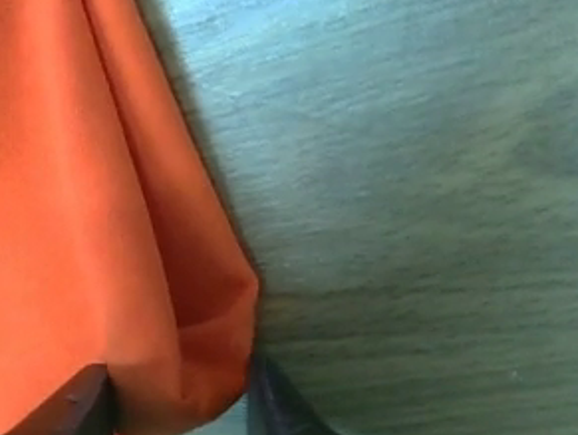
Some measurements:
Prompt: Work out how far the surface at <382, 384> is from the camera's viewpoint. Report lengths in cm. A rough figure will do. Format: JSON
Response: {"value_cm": 14}

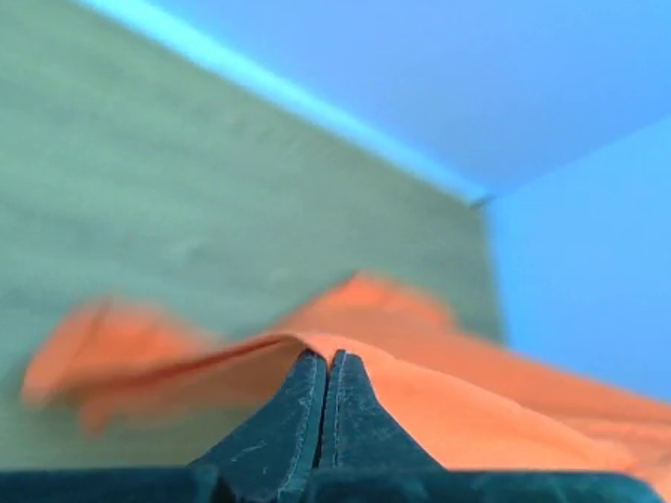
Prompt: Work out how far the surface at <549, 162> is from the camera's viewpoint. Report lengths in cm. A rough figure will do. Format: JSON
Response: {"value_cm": 92}

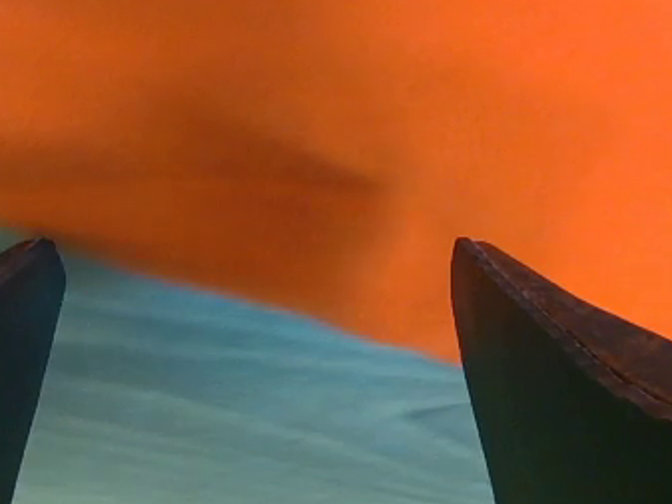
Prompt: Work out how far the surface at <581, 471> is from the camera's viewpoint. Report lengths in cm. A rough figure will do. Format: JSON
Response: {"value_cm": 10}

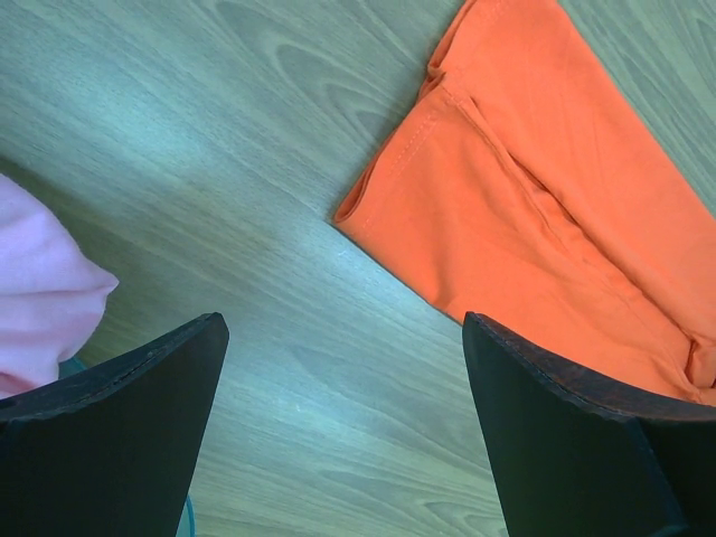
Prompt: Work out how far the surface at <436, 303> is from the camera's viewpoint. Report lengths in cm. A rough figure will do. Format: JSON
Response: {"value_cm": 31}

